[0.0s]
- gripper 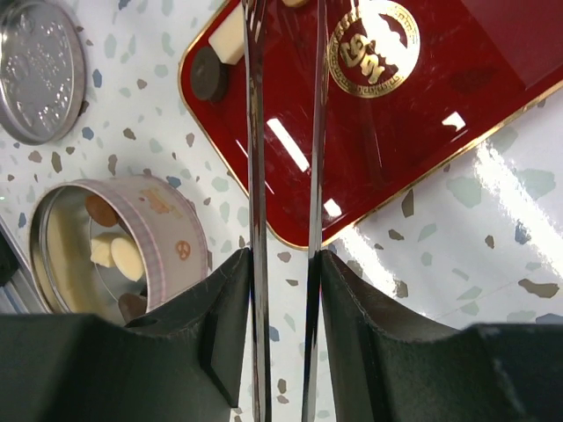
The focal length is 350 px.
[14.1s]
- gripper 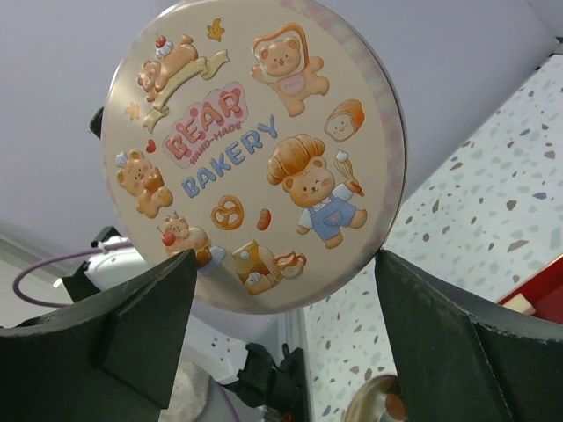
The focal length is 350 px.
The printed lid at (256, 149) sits 5.0 inches from the camera.
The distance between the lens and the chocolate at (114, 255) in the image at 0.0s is 11.7 inches.
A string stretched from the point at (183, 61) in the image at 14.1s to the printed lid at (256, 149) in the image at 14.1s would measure 1.7 inches.
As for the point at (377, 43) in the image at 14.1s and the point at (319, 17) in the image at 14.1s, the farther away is the point at (377, 43) in the image at 14.1s.
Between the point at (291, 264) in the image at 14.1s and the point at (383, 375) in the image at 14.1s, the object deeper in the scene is the point at (383, 375) in the image at 14.1s.
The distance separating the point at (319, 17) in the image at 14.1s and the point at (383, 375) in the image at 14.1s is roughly 16.9 inches.
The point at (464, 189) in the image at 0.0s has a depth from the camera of 8.1 inches.
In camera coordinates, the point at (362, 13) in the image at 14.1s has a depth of 24.4 inches.
